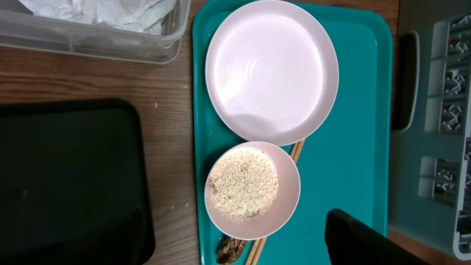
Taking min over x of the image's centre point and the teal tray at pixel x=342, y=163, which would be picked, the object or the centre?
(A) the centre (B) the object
(A)
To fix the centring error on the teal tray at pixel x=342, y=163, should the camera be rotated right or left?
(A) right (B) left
(A)
